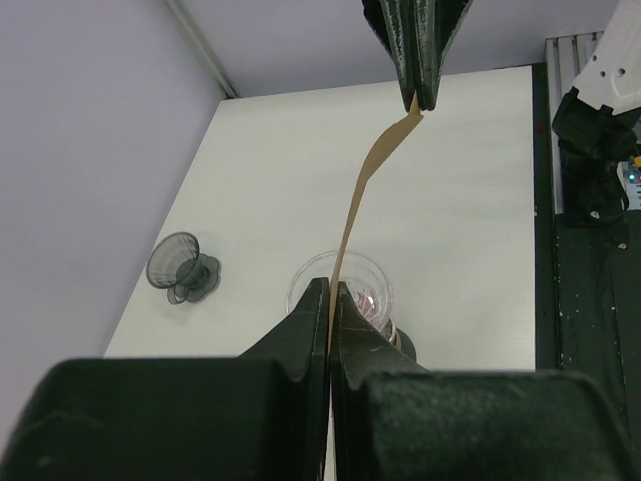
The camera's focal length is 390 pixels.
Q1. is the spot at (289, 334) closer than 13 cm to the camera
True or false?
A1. True.

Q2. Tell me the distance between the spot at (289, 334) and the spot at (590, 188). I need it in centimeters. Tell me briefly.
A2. Best guess: 60.8 cm.

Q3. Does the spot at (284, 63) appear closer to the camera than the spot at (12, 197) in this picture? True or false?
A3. False.

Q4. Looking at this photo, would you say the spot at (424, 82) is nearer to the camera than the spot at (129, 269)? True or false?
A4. True.

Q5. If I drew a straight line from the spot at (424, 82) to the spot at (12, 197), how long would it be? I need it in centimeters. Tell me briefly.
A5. approx 66.8 cm

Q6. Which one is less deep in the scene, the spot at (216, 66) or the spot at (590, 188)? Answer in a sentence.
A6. It looks like the spot at (590, 188) is nearer.

